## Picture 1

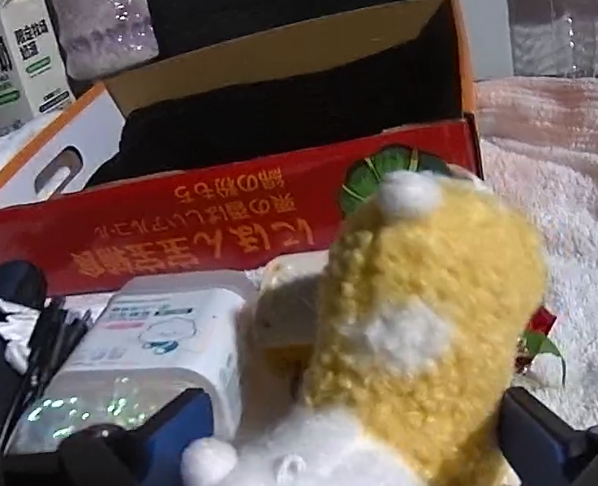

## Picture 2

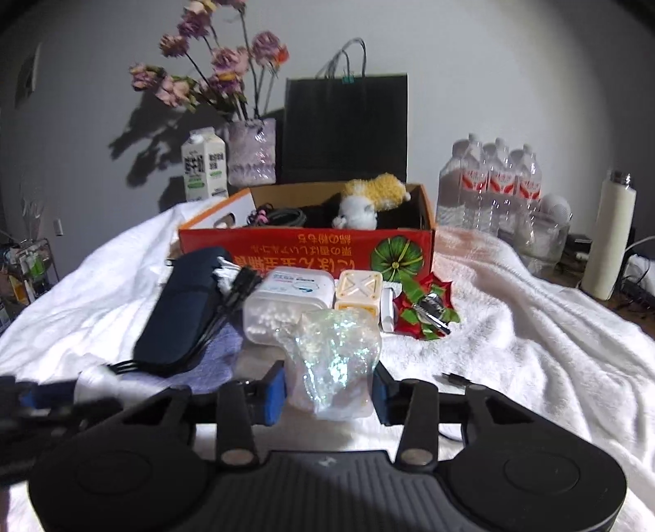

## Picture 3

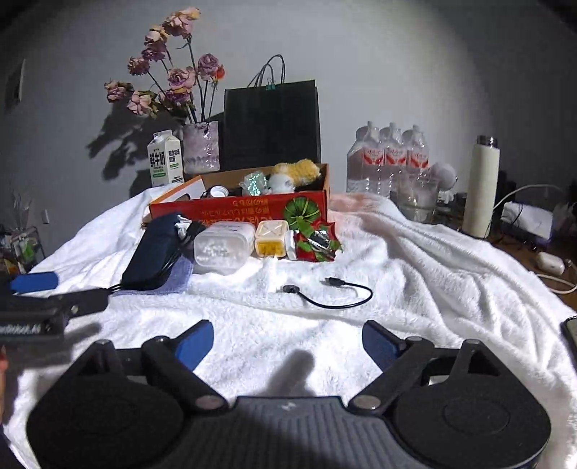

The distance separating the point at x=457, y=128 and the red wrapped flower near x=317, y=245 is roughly sixty-one centimetres.
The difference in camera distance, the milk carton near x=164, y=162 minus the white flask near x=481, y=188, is twenty-three centimetres.
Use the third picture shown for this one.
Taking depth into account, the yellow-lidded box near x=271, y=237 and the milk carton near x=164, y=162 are forty-nine centimetres apart.
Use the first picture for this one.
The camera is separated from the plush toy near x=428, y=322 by fourteen centimetres.
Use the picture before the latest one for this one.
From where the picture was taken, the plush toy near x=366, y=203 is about forty-three centimetres away.
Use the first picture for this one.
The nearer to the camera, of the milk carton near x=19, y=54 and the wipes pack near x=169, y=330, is the wipes pack.
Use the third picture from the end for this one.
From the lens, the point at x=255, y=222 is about thirty centimetres away.
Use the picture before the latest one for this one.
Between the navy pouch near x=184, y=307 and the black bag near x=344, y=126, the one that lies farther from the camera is the black bag.
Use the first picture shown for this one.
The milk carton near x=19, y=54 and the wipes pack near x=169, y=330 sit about forty-seven centimetres from each other.
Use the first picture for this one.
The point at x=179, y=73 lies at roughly fifty centimetres from the camera.
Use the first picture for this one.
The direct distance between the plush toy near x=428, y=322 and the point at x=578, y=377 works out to ten centimetres.
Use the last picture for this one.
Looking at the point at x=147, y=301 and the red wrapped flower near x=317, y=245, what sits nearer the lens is the point at x=147, y=301.
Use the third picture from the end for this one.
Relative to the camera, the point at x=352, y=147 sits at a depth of twenty-six centimetres.
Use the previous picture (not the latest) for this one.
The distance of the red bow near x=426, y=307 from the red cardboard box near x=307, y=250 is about fifteen centimetres.
